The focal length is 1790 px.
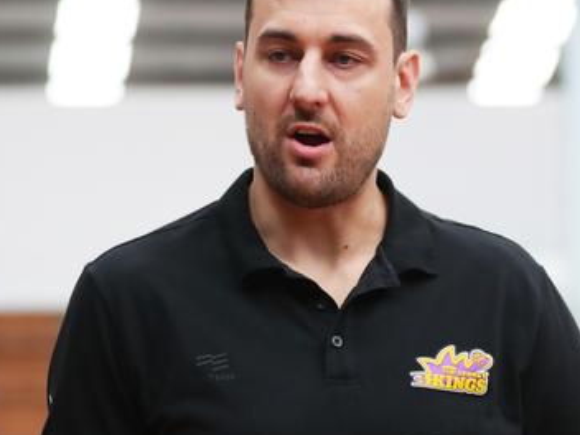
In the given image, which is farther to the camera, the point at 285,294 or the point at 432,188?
the point at 432,188

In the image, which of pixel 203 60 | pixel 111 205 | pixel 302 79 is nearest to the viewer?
pixel 302 79

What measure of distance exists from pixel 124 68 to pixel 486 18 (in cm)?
347

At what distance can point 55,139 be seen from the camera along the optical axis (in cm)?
1198

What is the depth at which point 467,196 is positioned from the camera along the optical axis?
40.5 feet

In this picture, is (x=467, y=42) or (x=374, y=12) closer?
(x=374, y=12)

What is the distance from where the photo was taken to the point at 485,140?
40.7 ft

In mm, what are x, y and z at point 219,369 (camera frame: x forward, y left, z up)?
(1946, 76, -165)

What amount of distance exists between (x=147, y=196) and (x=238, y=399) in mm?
10113

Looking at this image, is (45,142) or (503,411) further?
(45,142)

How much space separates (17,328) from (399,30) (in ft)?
33.6

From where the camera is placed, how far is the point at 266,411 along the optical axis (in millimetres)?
1906

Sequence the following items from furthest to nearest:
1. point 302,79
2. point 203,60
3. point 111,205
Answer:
point 203,60 → point 111,205 → point 302,79

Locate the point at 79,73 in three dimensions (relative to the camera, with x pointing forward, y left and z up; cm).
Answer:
(1629, 190, 130)

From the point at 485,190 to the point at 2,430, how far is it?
364 cm

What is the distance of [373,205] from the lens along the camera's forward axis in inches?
82.7

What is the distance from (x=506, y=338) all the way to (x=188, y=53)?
15.5 meters

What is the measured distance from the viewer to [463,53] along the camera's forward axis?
17626 millimetres

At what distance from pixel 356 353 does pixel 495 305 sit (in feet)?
0.66

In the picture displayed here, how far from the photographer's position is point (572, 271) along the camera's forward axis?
11.0m

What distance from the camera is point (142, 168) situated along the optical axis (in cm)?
1204

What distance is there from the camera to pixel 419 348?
1.97 metres

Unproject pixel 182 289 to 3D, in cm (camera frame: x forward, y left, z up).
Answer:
(202, 12, -8)
